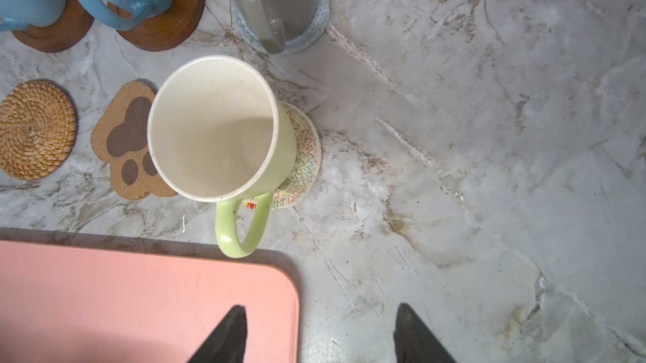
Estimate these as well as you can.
**Question:** For a straight-on approach to the grey-blue woven coaster seen at (317,24), what lateral and vertical repositioning does the gripper need first?
**Answer:** left: 0.005 meters and up: 0.099 meters

**Question:** Along the approach direction, how far is the grey-blue woven coaster seen at (317,24) past the fingertips?
**Answer:** 0.230 meters

**Question:** On which side, left or right, of the fingers is the whitish patterned coaster seen at (304,154)?
**Answer:** left

**Question:** How far in front of the end effector tip, along its axis, is the whitish patterned coaster seen at (304,154)?
**Answer:** 0.167 meters

